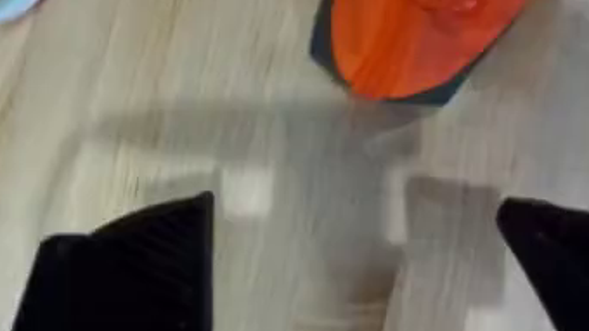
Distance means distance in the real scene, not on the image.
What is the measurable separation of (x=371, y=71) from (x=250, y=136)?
7.9 centimetres

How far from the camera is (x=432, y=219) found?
0.343 m

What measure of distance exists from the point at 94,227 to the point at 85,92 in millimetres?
75

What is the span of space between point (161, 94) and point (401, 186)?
0.138 m

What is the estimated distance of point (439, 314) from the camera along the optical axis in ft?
1.121

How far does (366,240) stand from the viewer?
0.342 m

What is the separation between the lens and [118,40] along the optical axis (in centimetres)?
34.1

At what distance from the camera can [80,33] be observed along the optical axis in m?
0.341

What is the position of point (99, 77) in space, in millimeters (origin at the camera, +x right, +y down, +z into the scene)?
(-108, -49, 341)

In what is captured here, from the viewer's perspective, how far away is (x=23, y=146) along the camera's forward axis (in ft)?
1.112

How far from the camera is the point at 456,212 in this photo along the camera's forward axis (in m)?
0.344

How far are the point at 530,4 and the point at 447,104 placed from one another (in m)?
0.067

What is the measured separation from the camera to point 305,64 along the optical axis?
343mm

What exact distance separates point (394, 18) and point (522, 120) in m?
0.109

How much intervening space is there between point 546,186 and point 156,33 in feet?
0.726

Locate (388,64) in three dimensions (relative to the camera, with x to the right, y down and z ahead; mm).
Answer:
(41, -45, 288)

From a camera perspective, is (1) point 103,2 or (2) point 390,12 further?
(1) point 103,2

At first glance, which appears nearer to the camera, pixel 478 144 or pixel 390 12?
pixel 390 12

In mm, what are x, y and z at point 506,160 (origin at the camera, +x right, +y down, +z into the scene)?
(109, -3, 345)

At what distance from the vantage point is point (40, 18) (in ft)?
1.117
